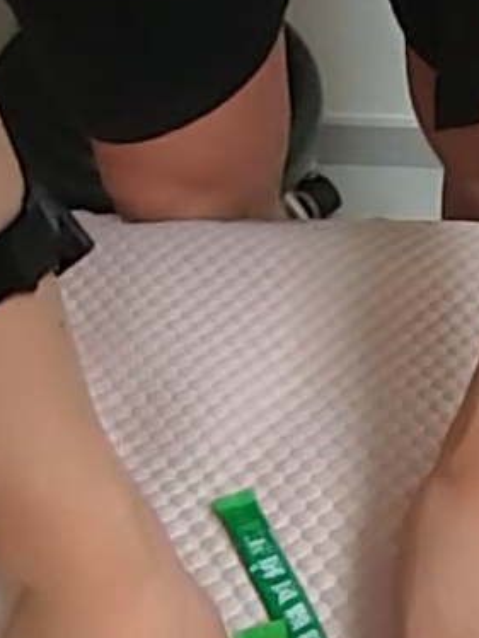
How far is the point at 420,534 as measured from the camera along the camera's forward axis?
0.41 meters

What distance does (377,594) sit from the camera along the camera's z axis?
19.76 inches

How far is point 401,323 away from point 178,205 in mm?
151

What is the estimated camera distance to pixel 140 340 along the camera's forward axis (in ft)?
1.94

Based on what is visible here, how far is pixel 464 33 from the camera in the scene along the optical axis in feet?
1.89

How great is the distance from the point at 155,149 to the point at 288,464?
20.2 centimetres

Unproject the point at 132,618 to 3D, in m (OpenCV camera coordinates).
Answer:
(-0.037, 0.106, 0.377)

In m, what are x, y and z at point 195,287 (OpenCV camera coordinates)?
(-0.025, -0.018, 0.606)

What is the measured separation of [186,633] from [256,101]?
351mm

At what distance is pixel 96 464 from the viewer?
1.206ft

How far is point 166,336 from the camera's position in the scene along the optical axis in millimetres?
592

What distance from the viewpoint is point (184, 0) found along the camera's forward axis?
21.43 inches

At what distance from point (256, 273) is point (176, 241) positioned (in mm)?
52

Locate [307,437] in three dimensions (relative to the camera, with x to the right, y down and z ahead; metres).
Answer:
(0.037, 0.063, 0.555)

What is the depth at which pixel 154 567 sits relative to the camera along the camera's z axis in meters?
0.38

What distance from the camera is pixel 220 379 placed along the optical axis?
22.76 inches
